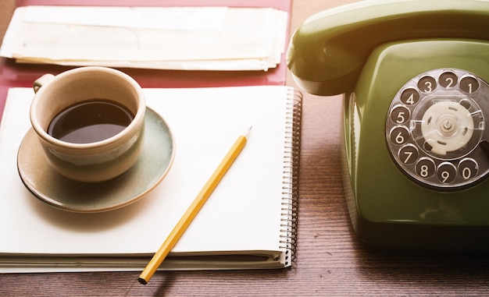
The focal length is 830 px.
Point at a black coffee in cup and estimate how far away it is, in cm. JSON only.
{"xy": [90, 121], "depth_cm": 63.7}
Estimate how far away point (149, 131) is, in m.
0.66
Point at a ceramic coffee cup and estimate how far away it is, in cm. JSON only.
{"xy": [89, 121], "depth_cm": 63.7}
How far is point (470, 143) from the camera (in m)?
0.60
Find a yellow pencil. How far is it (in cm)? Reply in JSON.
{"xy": [193, 210], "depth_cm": 62.7}
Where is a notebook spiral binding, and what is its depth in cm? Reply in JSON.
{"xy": [291, 177], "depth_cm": 65.3}
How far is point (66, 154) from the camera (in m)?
0.59
